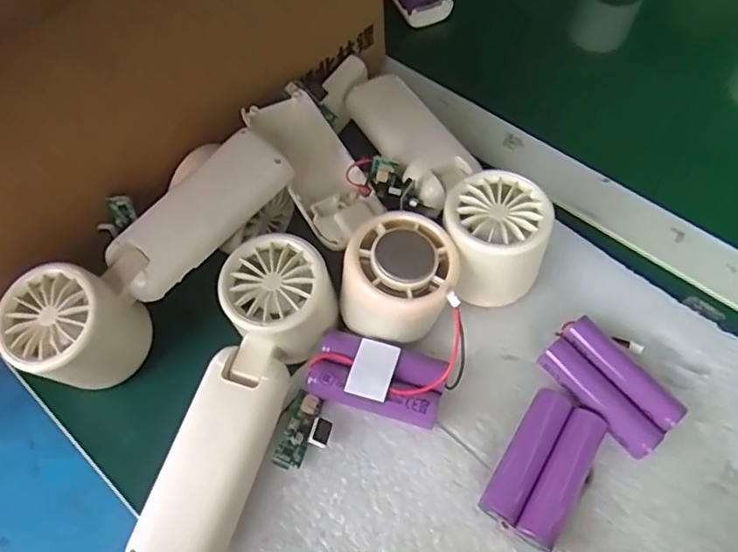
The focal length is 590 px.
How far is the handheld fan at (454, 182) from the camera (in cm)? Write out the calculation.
Endpoints: (387, 74), (522, 297)
Physical size ≈ 15.5 cm
Apparent size = √((522 − 387)² + (297 − 74)²) = 261 px
Distance from the camera = focal length × physical size ÷ apparent size = 590 × 15.5 ÷ 261 = 35.0 cm
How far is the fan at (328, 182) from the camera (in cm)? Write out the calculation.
Endpoints: (295, 89), (419, 338)
Physical size ≈ 15.4 cm
Apparent size = √((419 − 295)² + (338 − 89)²) = 278 px
Distance from the camera = focal length × physical size ÷ apparent size = 590 × 15.4 ÷ 278 = 32.7 cm
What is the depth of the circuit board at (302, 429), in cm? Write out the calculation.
Endpoints: (312, 395), (286, 469)
Physical size ≈ 3.9 cm
Apparent size = √((312 − 286)² + (469 − 395)²) = 78 px
Distance from the camera = focal length × physical size ÷ apparent size = 590 × 3.9 ÷ 78 = 29.5 cm
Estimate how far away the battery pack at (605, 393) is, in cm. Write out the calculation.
Endpoints: (557, 337), (664, 436)
Physical size ≈ 7.3 cm
Apparent size = √((664 − 557)² + (436 − 337)²) = 146 px
Distance from the camera = focal length × physical size ÷ apparent size = 590 × 7.3 ÷ 146 = 29.5 cm
